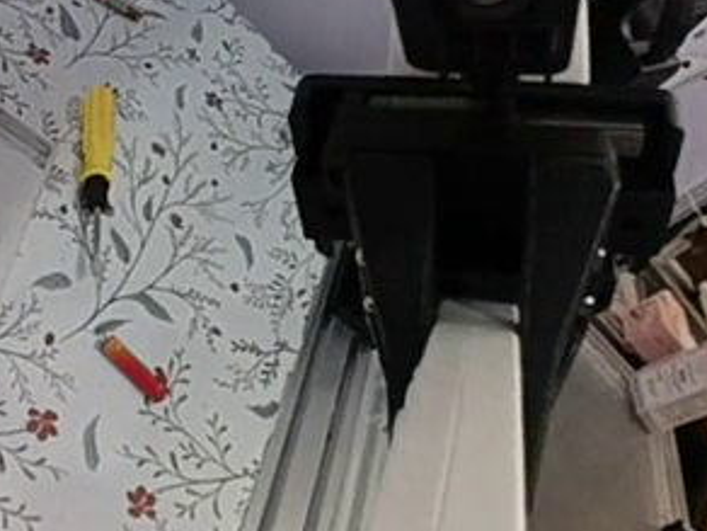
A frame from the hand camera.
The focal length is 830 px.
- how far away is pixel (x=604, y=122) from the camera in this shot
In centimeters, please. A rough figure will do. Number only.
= 20
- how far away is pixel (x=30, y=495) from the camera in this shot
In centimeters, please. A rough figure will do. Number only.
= 35
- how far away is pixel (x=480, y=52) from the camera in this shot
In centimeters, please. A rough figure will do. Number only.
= 17
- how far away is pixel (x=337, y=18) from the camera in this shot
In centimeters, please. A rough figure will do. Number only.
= 77
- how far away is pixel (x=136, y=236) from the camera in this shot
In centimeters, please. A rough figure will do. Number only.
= 49
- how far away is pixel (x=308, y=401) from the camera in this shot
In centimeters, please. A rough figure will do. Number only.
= 53
